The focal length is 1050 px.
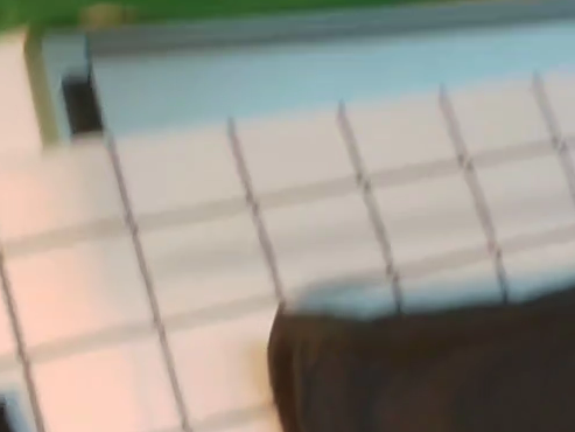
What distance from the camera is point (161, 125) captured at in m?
0.387

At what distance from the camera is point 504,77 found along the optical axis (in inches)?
17.23

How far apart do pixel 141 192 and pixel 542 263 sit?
0.161 meters

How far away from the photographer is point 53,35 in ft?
1.261

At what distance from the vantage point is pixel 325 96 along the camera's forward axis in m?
0.410

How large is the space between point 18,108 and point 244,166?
8.1 centimetres

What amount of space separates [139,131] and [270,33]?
66 millimetres

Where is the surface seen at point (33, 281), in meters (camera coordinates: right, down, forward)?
(-0.085, 0.022, 0.358)

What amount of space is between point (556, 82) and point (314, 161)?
119 millimetres

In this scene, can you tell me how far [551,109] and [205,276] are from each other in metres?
0.168

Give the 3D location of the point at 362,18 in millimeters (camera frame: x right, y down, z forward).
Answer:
(30, -79, 422)

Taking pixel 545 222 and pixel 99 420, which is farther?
pixel 545 222

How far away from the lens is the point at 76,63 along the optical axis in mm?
384

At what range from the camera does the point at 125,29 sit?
391mm

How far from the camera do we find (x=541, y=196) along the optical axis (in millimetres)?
426

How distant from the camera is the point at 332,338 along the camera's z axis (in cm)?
37.6

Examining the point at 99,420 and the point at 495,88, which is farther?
the point at 495,88

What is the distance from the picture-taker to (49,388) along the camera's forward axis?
0.349m

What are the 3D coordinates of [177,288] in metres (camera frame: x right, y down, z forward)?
(-0.038, 0.026, 0.371)

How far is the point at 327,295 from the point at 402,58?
105mm
